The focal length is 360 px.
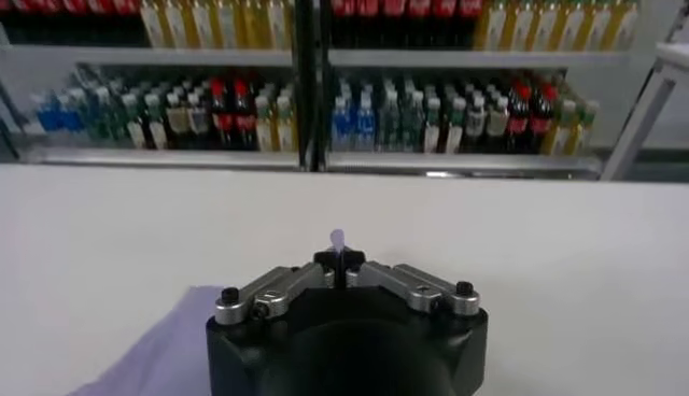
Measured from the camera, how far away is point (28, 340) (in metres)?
0.211

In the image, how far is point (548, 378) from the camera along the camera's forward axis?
0.196m

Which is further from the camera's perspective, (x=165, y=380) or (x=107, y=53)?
(x=107, y=53)

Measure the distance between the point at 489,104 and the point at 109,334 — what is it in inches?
46.36

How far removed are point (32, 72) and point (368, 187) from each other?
139.5 centimetres

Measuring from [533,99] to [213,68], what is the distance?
1.100 m

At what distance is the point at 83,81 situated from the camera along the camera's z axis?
1251mm

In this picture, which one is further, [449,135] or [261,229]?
[449,135]

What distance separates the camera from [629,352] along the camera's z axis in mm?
208

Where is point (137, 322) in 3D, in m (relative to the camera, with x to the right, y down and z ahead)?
(-0.132, 0.075, 0.221)

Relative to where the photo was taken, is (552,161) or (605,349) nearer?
(605,349)

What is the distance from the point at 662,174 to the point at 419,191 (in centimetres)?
232.7

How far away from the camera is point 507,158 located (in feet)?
3.882

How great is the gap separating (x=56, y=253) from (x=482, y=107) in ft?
3.683

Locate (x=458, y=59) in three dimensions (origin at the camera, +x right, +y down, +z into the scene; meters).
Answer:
(0.317, -0.411, 1.027)

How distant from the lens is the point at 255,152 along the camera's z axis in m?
1.212

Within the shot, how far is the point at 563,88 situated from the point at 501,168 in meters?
0.382

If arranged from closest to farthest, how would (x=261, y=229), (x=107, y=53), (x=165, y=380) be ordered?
(x=165, y=380) < (x=261, y=229) < (x=107, y=53)

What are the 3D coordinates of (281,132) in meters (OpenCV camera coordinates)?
(-0.224, -0.231, 1.193)

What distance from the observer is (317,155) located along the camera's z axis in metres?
1.206

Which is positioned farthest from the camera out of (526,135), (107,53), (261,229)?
(526,135)

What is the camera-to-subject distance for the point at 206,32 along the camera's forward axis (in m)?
1.036

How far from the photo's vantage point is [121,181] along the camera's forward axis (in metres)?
0.343
